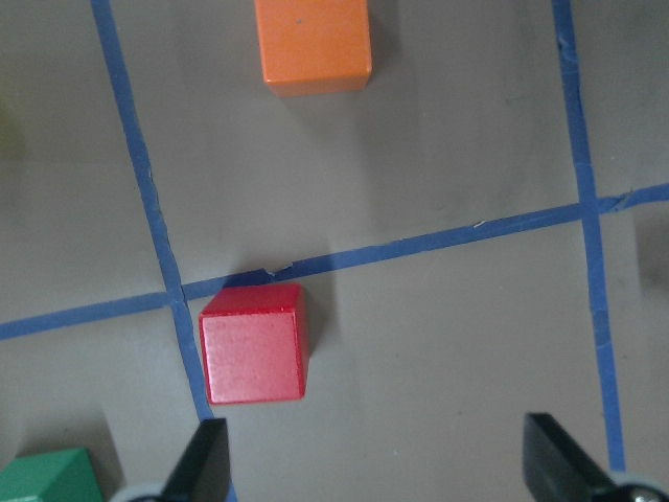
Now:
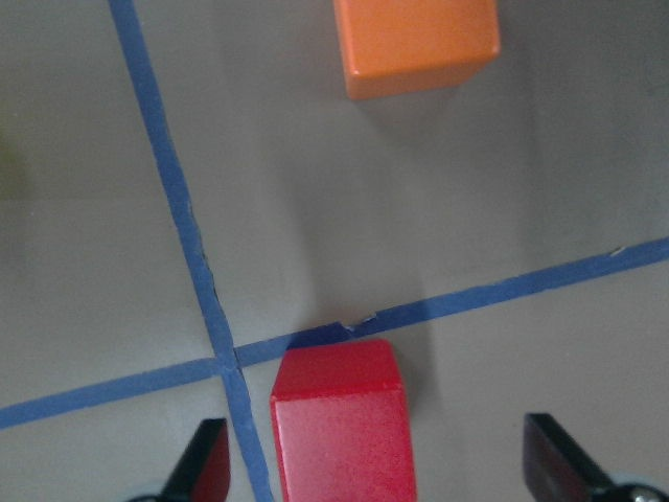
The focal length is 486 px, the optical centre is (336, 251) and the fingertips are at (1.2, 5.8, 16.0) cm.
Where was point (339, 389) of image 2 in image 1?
[249, 310]
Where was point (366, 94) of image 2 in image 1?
[284, 94]
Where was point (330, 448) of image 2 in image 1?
[241, 354]
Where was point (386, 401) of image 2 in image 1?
[282, 321]
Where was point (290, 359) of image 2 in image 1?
[222, 293]
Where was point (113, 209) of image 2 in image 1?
[90, 172]
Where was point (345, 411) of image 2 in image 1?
[253, 327]
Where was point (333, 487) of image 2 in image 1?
[243, 384]
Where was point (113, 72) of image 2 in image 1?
[94, 66]
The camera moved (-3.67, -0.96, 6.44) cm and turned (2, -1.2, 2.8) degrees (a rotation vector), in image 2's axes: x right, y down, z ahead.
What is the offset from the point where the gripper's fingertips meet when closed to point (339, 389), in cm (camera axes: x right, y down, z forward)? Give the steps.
Match in image 1: (249, 310)
Lens distortion: small
Without the rotation = (249, 310) rotated by (-2, 1.2, -2.8) degrees = (262, 331)
Shift in x = 262 − 339 = -77 px
Pixels from centre = 262 − 336 = -74 px
Depth = (focal length × move right − pixels from centre × move ahead) / shift = (486 × (-3.67) − (-74) × 6.44) / (-77) = (-1783.62 − (-476.56)) / (-77) = -1307.06 / (-77) = 17.0 cm
Right of the camera = (x − centre x) × depth / focal length = (339 − 336) × 17.0 / 486 = 0.1 cm
Down from the camera = (y − centre y) × depth / focal length = (389 − 251) × 17.0 / 486 = 4.8 cm
Offset = (right, down, depth) − fingertips = (0.1, 4.8, 17.0) − (1.2, 5.8, 16.0) = (-1.1, -1.0, 1.0) cm
Would the fingertips close on that exact spot? maybe
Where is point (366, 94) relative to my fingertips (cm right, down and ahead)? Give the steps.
Match in image 1: (284, 94)
Lens distortion: small
Without the rotation = (284, 94) rotated by (-2, 1.2, -2.8) degrees = (288, 115)
Shift in x = 288 − 366 = -78 px
Pixels from centre = 288 − 336 = -48 px
Depth = (focal length × move right − pixels from centre × move ahead) / shift = (486 × (-3.67) − (-48) × 6.44) / (-78) = (-1783.62 − (-309.12)) / (-78) = -1474.5 / (-78) = 18.9 cm
Right of the camera = (x − centre x) × depth / focal length = (366 − 336) × 18.9 / 486 = 1.2 cm
Down from the camera = (y − centre y) × depth / focal length = (94 − 251) × 18.9 / 486 = -6.1 cm
Offset = (right, down, depth) − fingertips = (1.2, -6.1, 18.9) − (1.2, 5.8, 16.0) = (0.0, -11.9, 2.9) cm
Would the fingertips close on that exact spot? no
